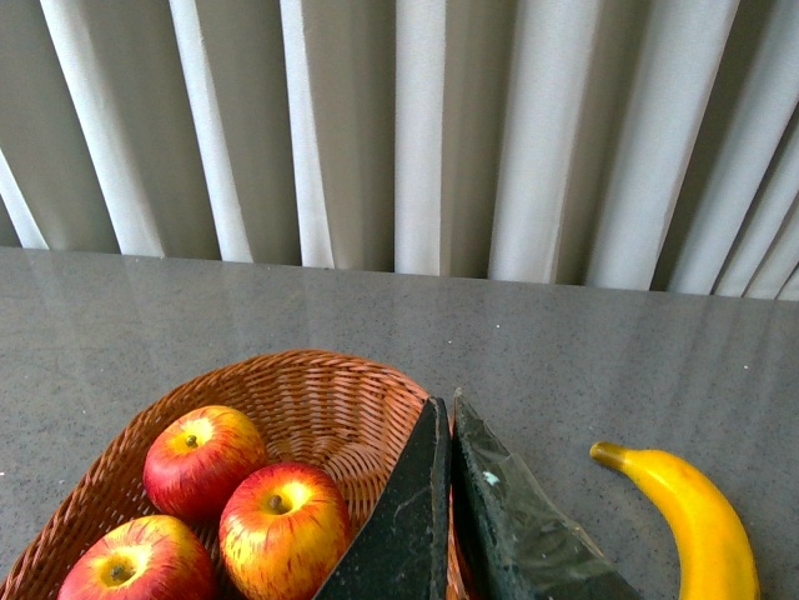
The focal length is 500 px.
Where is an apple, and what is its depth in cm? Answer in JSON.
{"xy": [284, 525], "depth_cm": 25.6}
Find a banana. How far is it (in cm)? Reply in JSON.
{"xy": [717, 561], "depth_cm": 29.5}
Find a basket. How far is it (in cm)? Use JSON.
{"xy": [340, 413], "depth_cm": 40.3}
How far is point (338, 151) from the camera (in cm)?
58.1
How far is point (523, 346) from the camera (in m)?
0.54
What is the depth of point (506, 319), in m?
0.59
